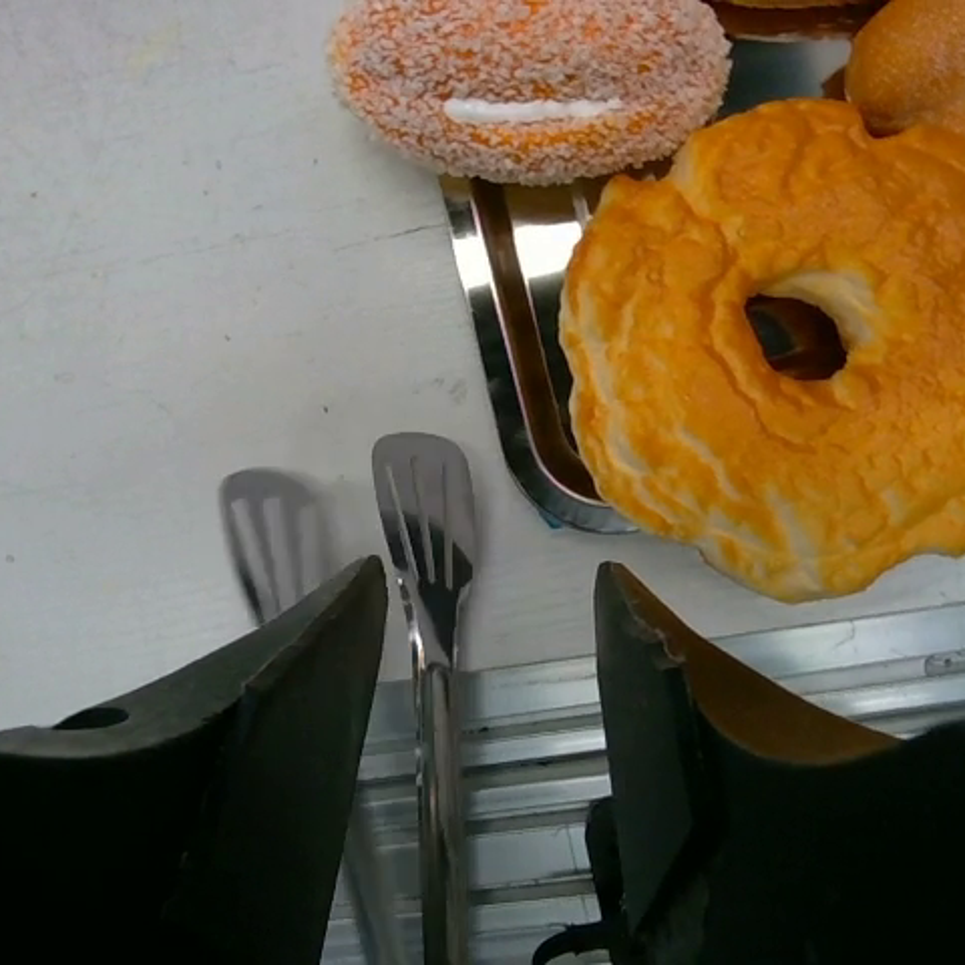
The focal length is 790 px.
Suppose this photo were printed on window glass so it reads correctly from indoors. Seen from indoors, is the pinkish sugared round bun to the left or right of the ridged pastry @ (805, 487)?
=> left
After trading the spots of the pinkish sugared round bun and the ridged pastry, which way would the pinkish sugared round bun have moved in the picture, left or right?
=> right
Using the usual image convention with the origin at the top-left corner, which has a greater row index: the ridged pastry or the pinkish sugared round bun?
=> the ridged pastry
